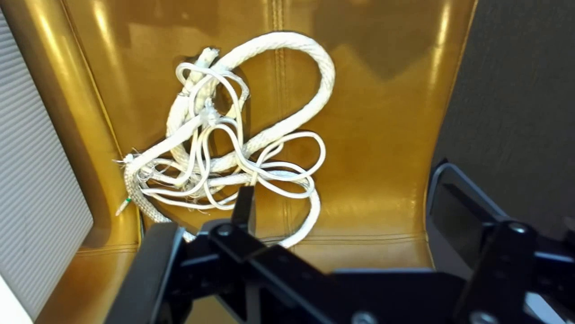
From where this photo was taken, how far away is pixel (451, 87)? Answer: It's roughly 0.419m from the lens.
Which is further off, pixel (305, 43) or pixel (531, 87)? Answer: It would be pixel (531, 87).
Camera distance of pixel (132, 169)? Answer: Close to 0.430m.
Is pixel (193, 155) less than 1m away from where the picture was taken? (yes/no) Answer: yes
